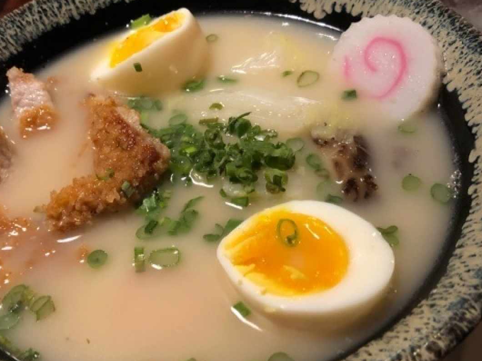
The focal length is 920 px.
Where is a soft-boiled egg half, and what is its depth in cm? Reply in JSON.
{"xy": [308, 261], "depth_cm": 28.2}
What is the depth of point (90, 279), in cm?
30.6
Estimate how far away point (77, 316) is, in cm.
29.6
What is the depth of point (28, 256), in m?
0.314
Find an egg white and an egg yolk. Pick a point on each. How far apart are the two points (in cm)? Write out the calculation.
Egg white: at (337, 296), depth ≈ 27.0 cm
Egg yolk: at (289, 254), depth ≈ 28.4 cm
Difference across the image ≈ 1.8 cm
Depth difference = 28.4 - 27.0 = 1.4 cm
Straight-line distance = √(difference across the image² + depth difference²) = √(1.8² + 1.4²) = 2.3 cm
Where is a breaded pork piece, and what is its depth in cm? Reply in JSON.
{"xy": [112, 167], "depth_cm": 31.9}
